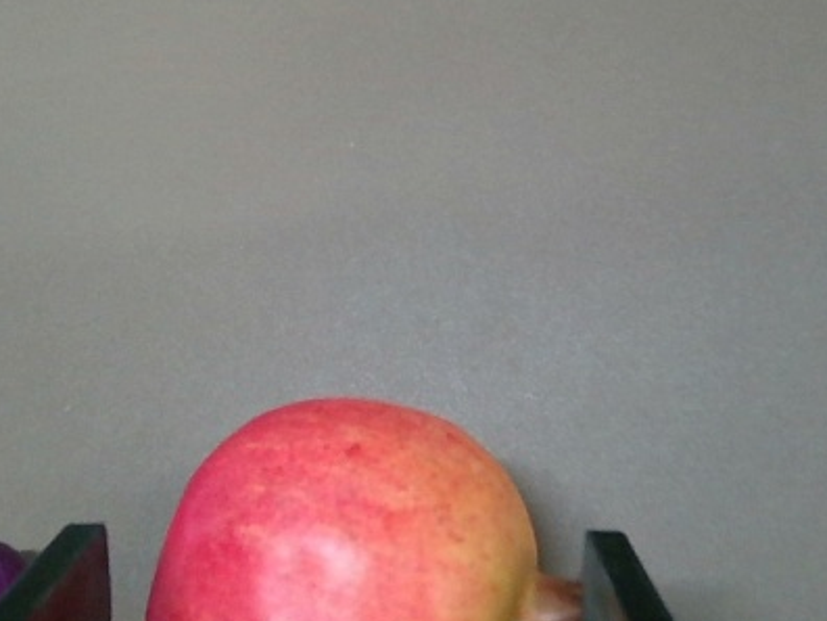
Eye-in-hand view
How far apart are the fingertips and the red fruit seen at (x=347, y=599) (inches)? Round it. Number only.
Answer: 1
